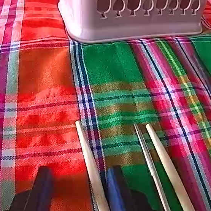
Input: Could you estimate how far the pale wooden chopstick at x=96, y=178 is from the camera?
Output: 12.5 cm
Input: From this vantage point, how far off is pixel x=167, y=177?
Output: 12.7 cm
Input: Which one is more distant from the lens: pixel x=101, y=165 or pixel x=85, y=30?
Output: pixel x=85, y=30
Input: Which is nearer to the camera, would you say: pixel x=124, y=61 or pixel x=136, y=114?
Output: pixel x=136, y=114
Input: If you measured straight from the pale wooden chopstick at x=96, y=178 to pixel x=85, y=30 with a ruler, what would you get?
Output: 12.8 cm
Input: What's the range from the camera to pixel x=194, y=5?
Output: 20.7 cm
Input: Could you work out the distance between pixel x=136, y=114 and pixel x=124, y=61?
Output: 5.1 cm
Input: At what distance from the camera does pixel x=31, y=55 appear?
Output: 18.0 cm
